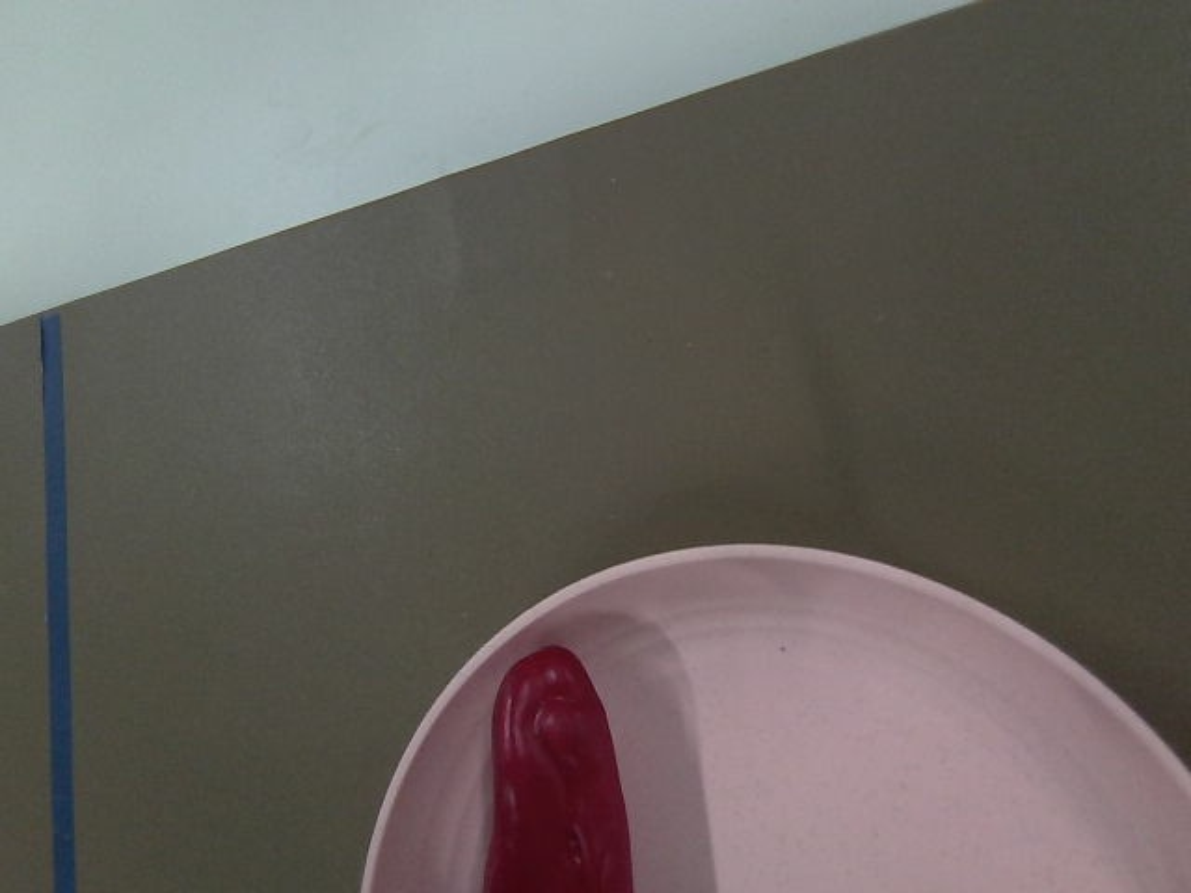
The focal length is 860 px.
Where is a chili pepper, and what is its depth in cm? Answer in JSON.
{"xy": [561, 823], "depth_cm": 20.1}
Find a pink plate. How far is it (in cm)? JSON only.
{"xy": [838, 726], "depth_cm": 20.7}
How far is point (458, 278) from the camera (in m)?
0.268
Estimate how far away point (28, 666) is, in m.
0.313
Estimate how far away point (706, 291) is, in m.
0.239
